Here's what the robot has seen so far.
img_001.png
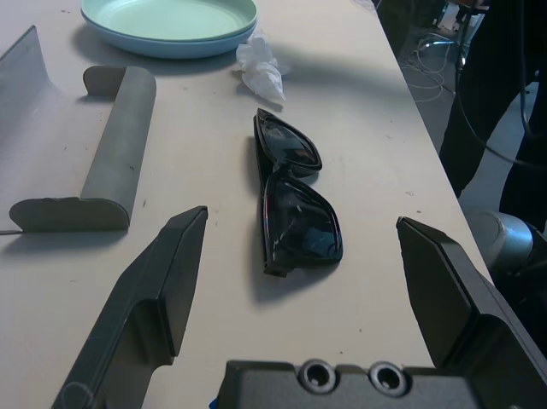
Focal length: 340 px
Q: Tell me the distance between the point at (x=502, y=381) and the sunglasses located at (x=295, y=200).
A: About 151 mm.
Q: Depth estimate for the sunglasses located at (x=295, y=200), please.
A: About 215 mm.
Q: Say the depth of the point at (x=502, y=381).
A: About 74 mm.
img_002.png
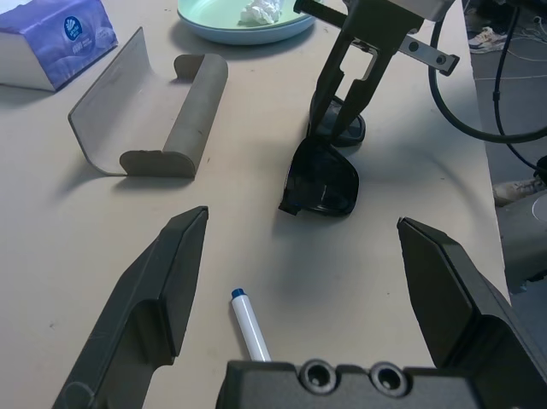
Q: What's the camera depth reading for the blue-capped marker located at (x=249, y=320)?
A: About 191 mm.
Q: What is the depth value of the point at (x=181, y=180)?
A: About 273 mm.
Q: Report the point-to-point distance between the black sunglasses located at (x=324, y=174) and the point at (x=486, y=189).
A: About 126 mm.
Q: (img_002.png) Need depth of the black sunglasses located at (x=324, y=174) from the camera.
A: About 255 mm.
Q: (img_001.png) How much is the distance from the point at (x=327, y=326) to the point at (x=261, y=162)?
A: About 122 mm.
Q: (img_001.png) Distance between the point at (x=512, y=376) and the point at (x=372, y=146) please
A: About 243 mm.
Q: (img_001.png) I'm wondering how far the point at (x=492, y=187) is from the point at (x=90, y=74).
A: About 1702 mm.
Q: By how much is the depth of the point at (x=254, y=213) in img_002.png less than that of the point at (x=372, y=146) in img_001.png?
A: 46 mm.
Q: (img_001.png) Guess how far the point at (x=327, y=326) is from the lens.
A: About 176 mm.
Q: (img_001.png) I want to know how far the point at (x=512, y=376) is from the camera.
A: About 72 mm.
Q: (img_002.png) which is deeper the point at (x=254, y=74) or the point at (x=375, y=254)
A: The point at (x=254, y=74).
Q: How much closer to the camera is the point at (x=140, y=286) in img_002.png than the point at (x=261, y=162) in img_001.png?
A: 162 mm.
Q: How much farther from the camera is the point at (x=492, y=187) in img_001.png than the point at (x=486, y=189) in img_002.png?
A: 1274 mm.
